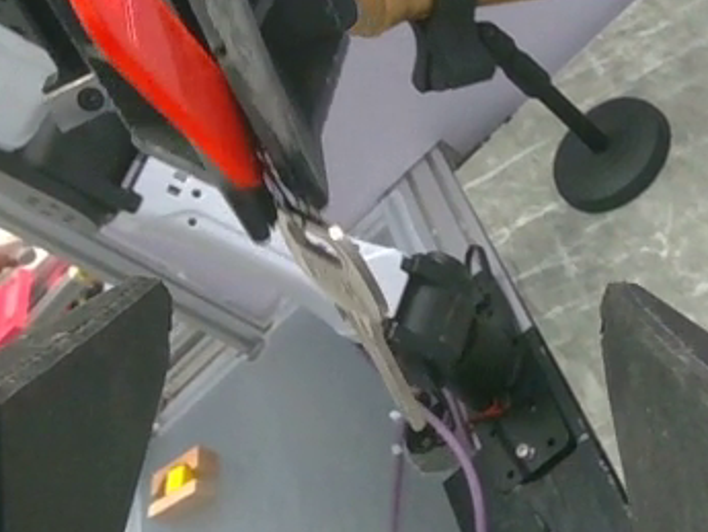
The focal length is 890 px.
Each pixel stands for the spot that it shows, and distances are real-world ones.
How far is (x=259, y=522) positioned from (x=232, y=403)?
0.161m

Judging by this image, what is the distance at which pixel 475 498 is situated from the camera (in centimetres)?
67.2

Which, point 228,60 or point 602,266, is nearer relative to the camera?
point 228,60

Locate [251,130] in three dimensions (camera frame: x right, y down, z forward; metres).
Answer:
(-0.016, -0.022, 0.144)

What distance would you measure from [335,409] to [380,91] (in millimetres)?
318

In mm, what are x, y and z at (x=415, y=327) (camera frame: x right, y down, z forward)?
(43, 41, 622)

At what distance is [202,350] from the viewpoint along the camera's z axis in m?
1.100

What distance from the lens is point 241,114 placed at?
0.143m

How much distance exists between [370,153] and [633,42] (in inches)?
11.58

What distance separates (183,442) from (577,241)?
1.705 feet

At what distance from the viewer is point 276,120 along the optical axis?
5.50 inches

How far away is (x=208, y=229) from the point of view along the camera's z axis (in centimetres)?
57.4

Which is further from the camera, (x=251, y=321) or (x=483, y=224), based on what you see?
(x=251, y=321)

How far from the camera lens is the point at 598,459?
2.074 ft

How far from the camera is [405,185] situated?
0.954 meters

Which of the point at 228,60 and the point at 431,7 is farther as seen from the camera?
the point at 431,7

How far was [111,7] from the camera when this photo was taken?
4.44 inches
